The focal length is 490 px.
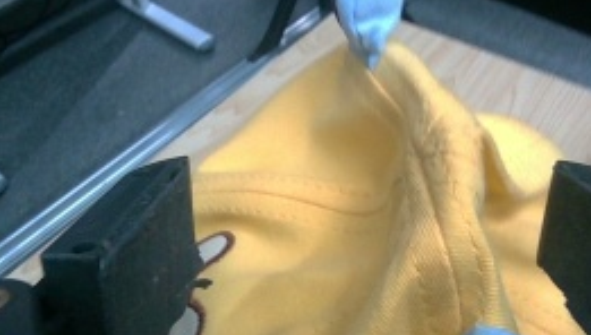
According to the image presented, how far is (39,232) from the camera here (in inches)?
47.53

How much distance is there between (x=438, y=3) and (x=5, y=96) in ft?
4.503

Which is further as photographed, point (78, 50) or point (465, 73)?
point (78, 50)

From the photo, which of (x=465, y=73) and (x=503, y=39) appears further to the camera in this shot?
(x=503, y=39)

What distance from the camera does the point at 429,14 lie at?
1510mm

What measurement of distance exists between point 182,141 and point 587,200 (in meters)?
0.456

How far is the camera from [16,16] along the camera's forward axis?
1.830 metres

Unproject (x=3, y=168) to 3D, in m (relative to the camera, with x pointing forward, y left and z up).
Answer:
(1.356, 0.779, -0.004)

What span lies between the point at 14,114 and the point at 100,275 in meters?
1.645

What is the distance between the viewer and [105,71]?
1.579m

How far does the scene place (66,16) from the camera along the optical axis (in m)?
1.800

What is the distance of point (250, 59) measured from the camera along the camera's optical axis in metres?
1.521

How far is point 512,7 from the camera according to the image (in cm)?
146.6

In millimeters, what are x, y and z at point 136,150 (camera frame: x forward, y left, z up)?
(1347, 423, 45)

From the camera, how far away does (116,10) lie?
1.794 m

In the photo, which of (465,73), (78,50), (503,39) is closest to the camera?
(465,73)

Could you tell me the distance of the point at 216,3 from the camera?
1.752 meters

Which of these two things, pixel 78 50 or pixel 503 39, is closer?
pixel 503 39

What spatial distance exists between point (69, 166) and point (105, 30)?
1.993 feet

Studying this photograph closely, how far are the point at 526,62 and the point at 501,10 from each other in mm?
251

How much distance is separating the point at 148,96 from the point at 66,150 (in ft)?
0.892

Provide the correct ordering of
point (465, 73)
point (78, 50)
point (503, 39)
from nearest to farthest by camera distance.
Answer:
1. point (465, 73)
2. point (503, 39)
3. point (78, 50)

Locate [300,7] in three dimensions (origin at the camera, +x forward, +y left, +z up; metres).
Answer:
(1.601, -0.017, 0.516)
